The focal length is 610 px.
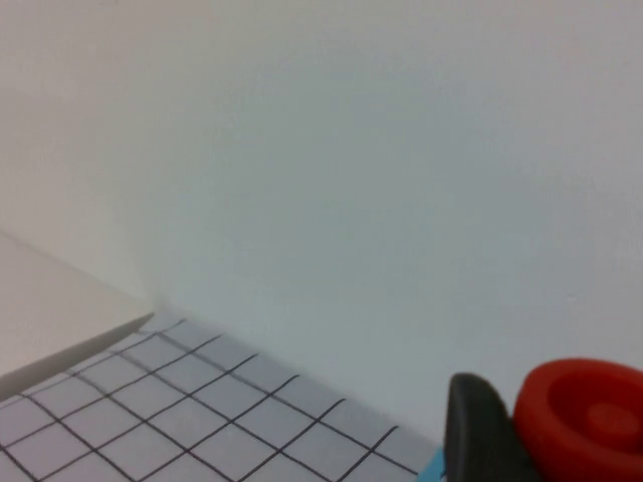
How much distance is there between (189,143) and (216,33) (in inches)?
3.59

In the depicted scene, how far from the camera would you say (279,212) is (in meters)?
0.422

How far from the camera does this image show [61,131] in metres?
0.584

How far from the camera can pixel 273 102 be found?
1.289 ft

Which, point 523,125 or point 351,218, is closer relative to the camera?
point 523,125

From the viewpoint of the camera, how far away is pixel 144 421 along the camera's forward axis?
0.404m

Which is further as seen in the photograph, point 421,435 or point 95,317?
point 95,317

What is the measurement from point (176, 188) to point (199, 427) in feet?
0.646

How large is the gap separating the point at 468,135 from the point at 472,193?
3.0 cm

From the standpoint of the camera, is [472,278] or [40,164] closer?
[472,278]

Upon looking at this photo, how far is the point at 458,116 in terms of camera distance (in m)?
0.316

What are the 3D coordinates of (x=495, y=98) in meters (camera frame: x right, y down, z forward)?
(0.090, -0.074, 0.301)

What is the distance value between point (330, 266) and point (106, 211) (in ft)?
0.892

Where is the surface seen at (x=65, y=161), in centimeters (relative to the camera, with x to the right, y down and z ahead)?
(-24.1, -8.6, 59.7)

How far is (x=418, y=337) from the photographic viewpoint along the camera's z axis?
1.228 feet

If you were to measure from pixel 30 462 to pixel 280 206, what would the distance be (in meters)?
0.225

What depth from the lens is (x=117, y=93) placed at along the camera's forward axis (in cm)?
50.4

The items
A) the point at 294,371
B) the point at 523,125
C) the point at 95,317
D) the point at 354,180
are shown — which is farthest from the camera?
the point at 95,317

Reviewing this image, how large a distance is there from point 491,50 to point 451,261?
113 millimetres

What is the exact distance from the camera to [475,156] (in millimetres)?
316

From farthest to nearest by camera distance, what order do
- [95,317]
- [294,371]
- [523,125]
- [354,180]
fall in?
[95,317]
[294,371]
[354,180]
[523,125]

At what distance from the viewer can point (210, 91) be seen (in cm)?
42.7

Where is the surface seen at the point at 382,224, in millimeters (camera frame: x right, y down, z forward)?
(41, -15, 364)
